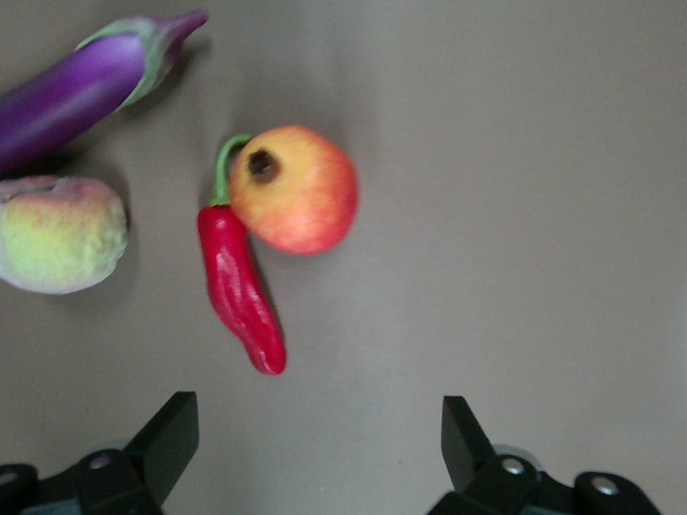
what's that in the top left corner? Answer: It's a purple eggplant.
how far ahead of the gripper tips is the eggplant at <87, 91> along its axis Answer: About 8.4 centimeters.
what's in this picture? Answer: A wrist-camera view of an eggplant, a red chili pepper and two round fruits on a grey surface, with black gripper fingers at the bottom.
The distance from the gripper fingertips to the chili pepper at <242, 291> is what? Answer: I'd put it at 13.3 centimeters.
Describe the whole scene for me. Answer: A few pieces of produce, possibly fake, lie on a plain grey surface: a purple eggplant, a pale green and pink round fruit, a red chili pepper and a red-yellow fruit that looks like a pomegranate. The eggplant and the pale fruit are cut off by the left edge. Two black gripper fingers come in from the bottom, and the right side of the surface is empty.
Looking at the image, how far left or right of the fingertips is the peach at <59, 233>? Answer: 14.9 centimeters to the left, approximately.
